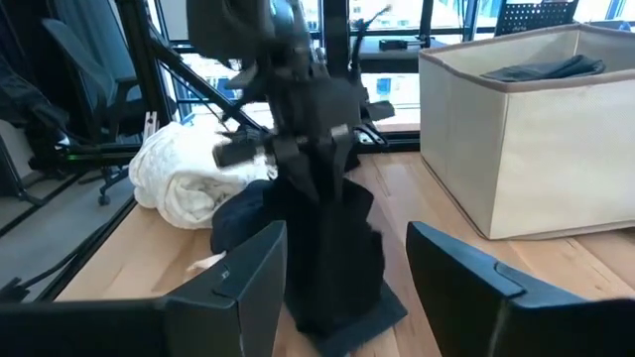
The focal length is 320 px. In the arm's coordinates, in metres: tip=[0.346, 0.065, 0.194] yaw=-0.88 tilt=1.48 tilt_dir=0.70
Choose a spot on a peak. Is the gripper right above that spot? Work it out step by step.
Peak: at (322, 199)
Where the gripper would land: below the image
Gap right in the image ~ -0.018 m
Gap up in the image ~ 0.184 m
Image right, in the arm's axes = (cos(yaw), sin(yaw)) = (cos(-0.88), sin(-0.88)) = (0.637, -0.771)
Image up, in the arm's axes = (-sin(yaw), cos(yaw)) = (0.771, 0.637)
Move = gap right * image right + gap up * image up = -0.018 * (0.637, -0.771) + 0.184 * (0.771, 0.637) = (0.130, 0.131) m
Goal = tip + move = (0.346, 0.065) + (0.130, 0.131) = (0.476, 0.196) m
Length of the move = sqrt(0.130**2 + 0.131**2) = 0.185 m
Lined up (within 0.02 m)? 0.185 >= 0.02, so no
